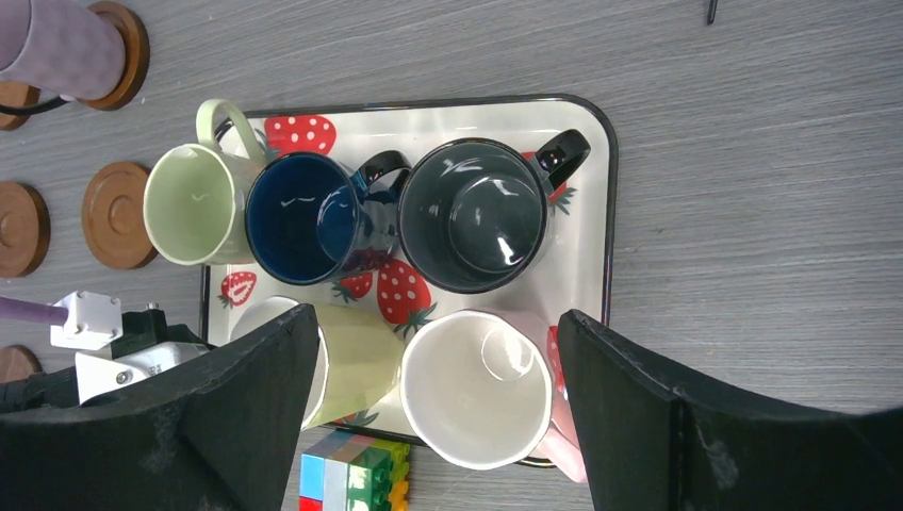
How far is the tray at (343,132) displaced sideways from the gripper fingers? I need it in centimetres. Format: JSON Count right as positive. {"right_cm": -8.3}
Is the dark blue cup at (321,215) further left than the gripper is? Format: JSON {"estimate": true}
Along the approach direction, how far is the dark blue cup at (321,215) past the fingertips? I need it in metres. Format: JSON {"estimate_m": 0.182}
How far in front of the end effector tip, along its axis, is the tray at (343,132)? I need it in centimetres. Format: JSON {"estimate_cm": 25.1}
